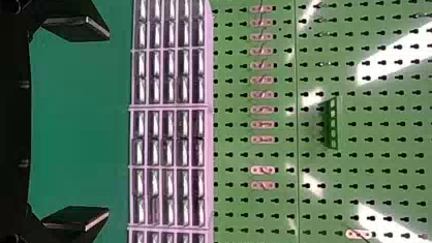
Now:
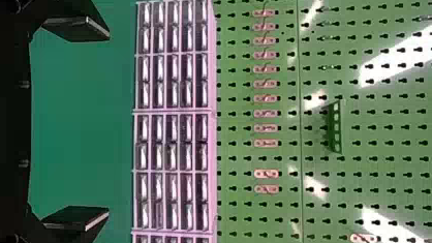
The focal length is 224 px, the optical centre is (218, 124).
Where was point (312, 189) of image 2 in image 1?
[308, 185]
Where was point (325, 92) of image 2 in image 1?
[321, 89]
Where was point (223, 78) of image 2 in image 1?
[220, 73]
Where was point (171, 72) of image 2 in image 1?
[167, 68]
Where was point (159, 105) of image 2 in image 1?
[155, 101]
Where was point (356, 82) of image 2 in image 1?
[352, 78]
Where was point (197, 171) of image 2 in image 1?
[194, 166]
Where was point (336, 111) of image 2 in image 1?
[332, 107]
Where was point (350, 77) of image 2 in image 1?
[347, 73]
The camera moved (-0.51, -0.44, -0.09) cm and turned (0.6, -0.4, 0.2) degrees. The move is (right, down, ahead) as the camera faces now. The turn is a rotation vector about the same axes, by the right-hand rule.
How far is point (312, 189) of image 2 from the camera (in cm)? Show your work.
Match in image 1: (308, 185)
Lens distortion: small
Without the rotation = (308, 185) rotated by (-0.6, 0.4, -0.2) degrees = (310, 187)
Parallax in x = 310 − 312 = -2 px, too small to triangulate
Depth by eye ≈ 72.8 cm
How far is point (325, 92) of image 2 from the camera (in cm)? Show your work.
Match in image 1: (321, 89)
Lens distortion: small
Without the rotation = (321, 89) rotated by (-0.6, 0.4, -0.2) degrees = (323, 91)
Parallax in x = 323 − 325 = -2 px, too small to triangulate
Depth by eye ≈ 73.6 cm
